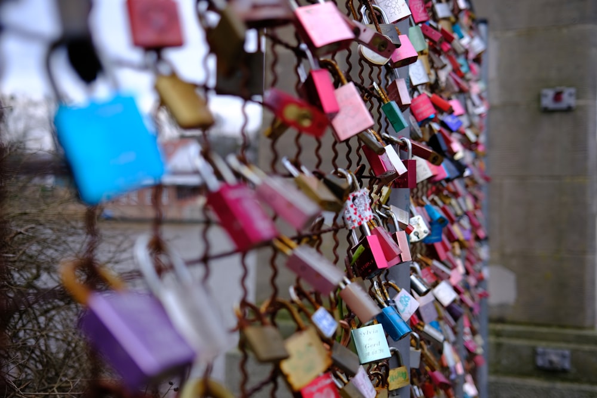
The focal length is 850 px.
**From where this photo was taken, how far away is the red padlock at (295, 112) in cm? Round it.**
around 47 centimetres

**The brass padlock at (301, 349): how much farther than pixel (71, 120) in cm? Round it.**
around 8 centimetres

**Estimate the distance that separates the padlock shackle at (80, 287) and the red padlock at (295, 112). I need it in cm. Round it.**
around 15 centimetres

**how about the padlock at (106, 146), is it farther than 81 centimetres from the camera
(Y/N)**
N

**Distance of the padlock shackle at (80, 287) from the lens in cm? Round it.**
around 41 centimetres

